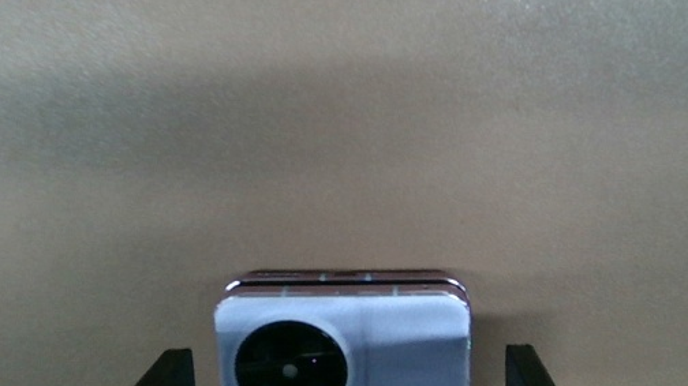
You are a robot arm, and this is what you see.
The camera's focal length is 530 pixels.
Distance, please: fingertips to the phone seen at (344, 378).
15 mm.
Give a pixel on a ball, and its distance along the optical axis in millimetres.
I'd need a view that shows the ball, and this one doesn't.
